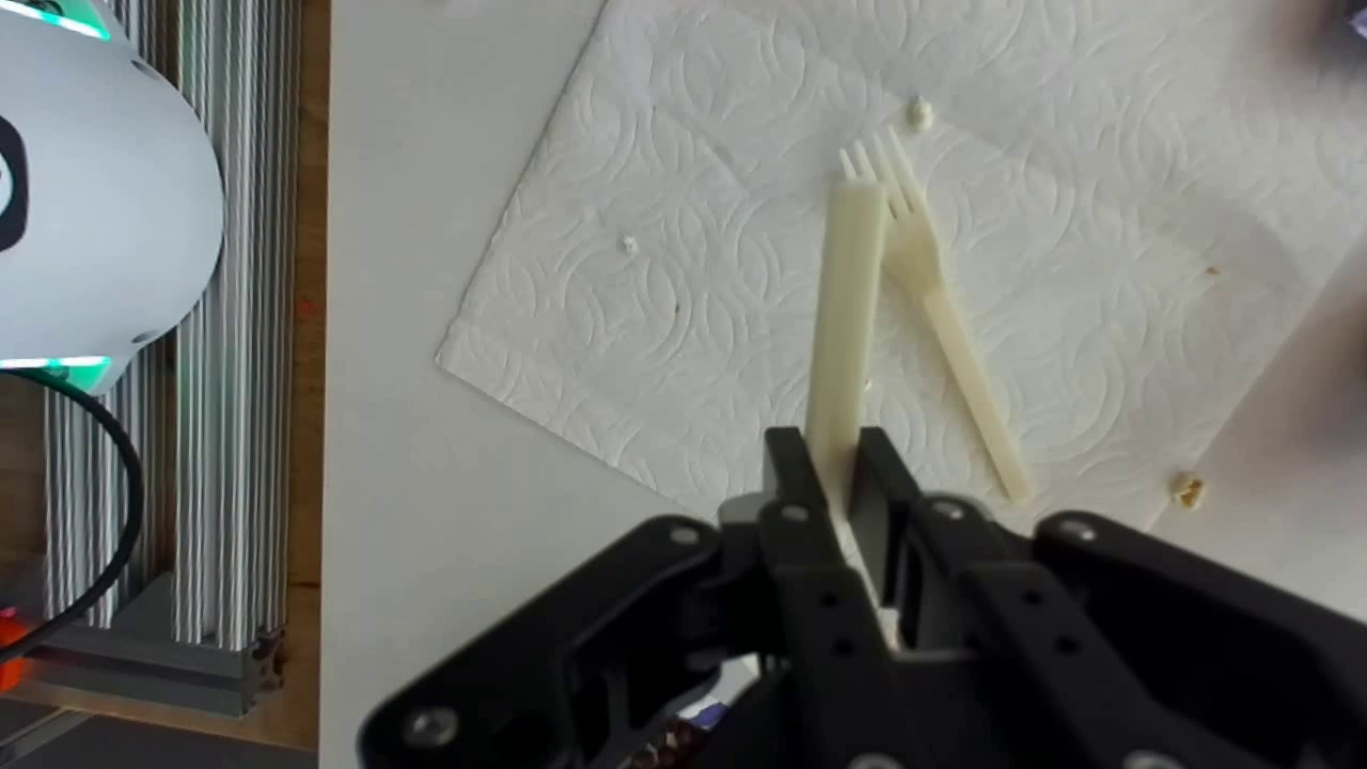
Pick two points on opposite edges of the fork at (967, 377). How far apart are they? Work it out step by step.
Physical size ≈ 14.3 cm
Edge pixels: (873, 157), (1020, 502)
Size in the image = √((1020 − 873)² + (502 − 157)²) = 375 px
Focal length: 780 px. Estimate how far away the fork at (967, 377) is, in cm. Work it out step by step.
Distance = focal length × physical size ÷ size in the image = 780 × 14.3 ÷ 375 = 29.7 cm
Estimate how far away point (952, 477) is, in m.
0.304
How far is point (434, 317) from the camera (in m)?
0.328
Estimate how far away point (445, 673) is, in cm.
9.2
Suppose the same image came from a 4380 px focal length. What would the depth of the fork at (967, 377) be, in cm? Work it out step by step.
Distance = focal length × physical size ÷ size in the image = 4380 × 14.3 ÷ 375 = 167.0 cm
